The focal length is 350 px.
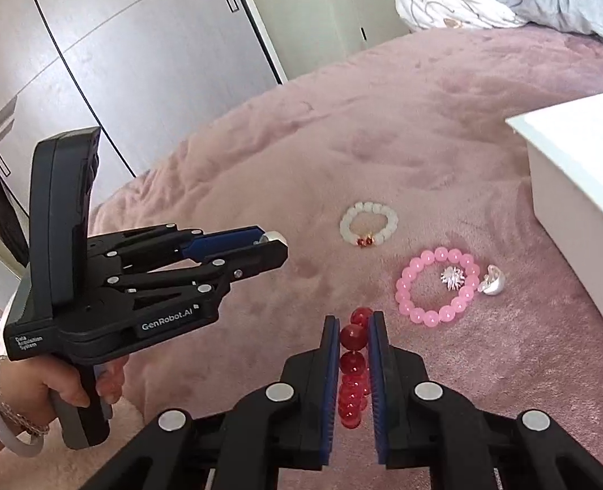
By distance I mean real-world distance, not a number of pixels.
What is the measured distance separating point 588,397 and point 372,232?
0.803 feet

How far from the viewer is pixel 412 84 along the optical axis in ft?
1.78

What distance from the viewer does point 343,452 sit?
0.20 metres

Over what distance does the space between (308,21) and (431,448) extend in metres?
2.62

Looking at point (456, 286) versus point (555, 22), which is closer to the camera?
point (456, 286)

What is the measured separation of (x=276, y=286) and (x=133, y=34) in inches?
64.99

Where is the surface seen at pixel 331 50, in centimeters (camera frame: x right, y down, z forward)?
(18.1, -144.7, 231.1)

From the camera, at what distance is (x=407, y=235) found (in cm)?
31.6

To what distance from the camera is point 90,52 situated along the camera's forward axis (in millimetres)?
1269

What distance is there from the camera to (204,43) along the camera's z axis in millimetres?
1487

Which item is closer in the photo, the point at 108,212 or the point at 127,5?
the point at 108,212

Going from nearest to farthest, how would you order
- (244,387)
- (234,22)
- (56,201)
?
(56,201)
(244,387)
(234,22)

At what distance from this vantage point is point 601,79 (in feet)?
1.23

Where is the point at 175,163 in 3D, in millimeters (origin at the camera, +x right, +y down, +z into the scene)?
(-236, -146, 602)

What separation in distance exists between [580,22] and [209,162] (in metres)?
0.83

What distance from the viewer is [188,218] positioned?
0.48 meters

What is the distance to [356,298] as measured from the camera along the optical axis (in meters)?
0.29
